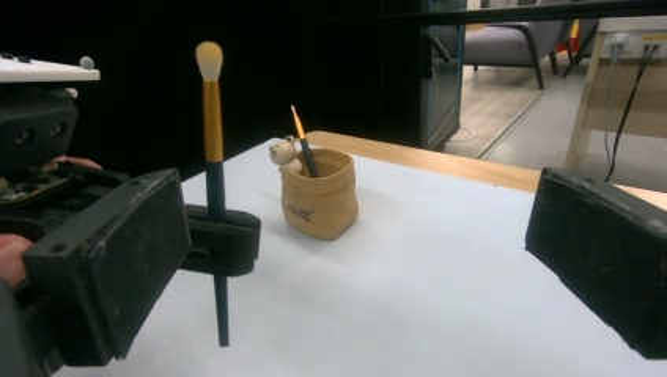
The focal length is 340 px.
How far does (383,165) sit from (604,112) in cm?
124.1

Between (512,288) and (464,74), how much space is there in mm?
3760

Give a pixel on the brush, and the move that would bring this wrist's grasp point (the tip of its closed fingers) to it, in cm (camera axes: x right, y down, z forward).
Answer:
(213, 157), offset (-6.1, -2.2, 3.6)

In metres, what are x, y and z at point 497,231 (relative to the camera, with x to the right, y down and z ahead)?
(0.167, 0.043, 0.343)

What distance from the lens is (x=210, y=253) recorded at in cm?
15.1

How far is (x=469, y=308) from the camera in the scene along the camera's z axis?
10.57 inches

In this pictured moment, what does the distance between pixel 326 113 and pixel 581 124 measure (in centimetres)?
104.7

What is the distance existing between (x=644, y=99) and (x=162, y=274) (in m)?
1.587

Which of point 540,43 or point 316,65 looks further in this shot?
point 540,43

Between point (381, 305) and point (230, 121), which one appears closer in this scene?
point (381, 305)

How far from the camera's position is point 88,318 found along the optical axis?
0.056m

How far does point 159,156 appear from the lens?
3.718ft

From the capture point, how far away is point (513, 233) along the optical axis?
339mm

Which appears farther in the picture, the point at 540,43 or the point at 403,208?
the point at 540,43

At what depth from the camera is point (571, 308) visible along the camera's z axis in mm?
256

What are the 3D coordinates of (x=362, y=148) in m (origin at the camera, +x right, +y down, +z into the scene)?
(0.054, -0.073, 0.607)

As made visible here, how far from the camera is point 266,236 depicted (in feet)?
1.255

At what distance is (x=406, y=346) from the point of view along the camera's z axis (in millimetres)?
247
